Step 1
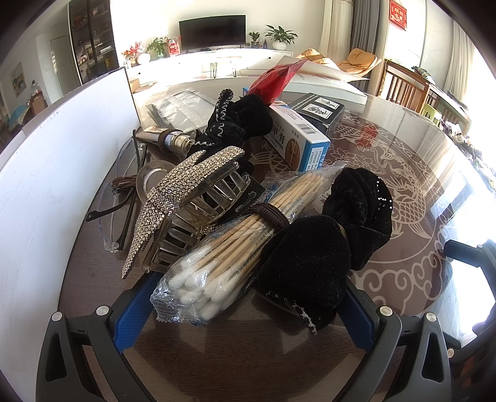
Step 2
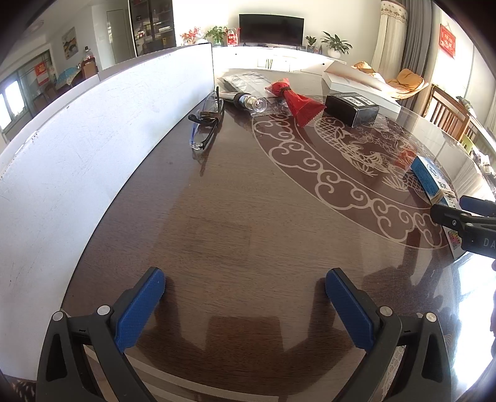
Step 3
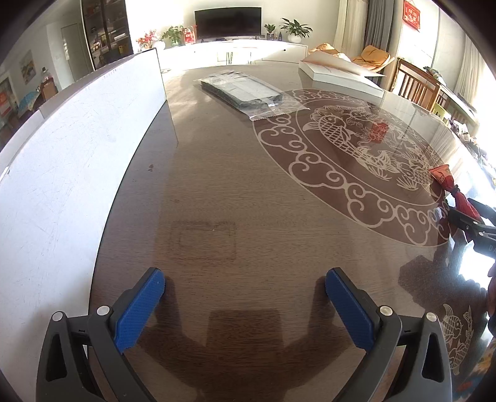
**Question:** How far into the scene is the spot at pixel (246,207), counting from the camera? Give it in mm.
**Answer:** 145 mm

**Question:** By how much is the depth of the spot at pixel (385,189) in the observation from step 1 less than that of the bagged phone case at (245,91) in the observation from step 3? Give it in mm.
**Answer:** 145 mm

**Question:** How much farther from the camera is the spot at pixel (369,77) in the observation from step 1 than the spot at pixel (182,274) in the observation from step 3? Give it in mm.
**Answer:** 1600 mm

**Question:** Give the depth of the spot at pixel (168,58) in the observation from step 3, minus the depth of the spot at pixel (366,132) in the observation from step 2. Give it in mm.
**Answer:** 1772 mm

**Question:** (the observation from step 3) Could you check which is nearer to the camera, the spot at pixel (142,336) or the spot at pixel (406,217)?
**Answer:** the spot at pixel (142,336)

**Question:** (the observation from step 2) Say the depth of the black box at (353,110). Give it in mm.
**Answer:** 229 mm

